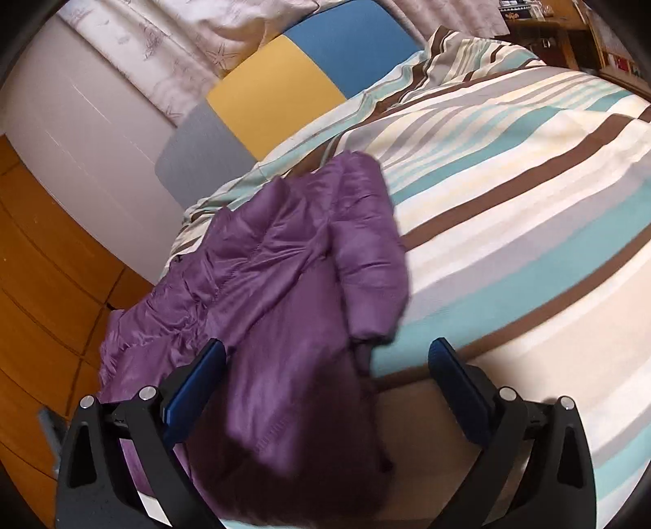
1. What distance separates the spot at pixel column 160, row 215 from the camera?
125.1 cm
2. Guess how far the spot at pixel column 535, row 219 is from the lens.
11.2 cm
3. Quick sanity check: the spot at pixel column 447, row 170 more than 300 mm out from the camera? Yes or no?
no
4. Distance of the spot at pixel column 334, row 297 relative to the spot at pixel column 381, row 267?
3.1 cm
